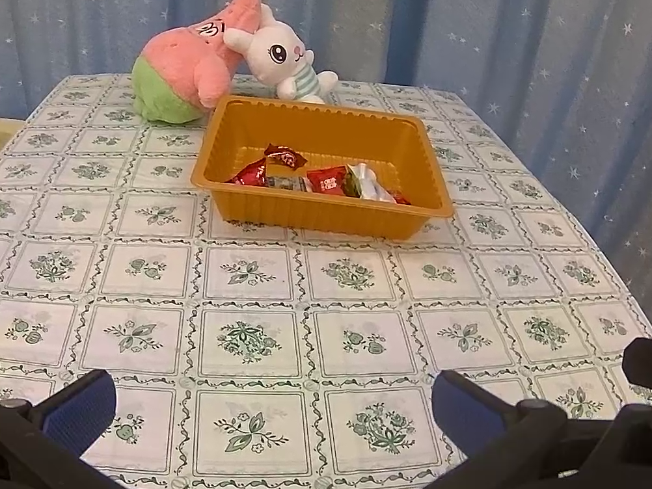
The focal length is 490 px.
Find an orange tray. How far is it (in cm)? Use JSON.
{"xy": [390, 143], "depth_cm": 62.7}
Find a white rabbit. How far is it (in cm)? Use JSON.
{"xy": [274, 54], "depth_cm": 66.3}
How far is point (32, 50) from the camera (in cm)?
105.0
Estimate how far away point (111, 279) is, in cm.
45.0
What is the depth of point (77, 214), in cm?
52.1
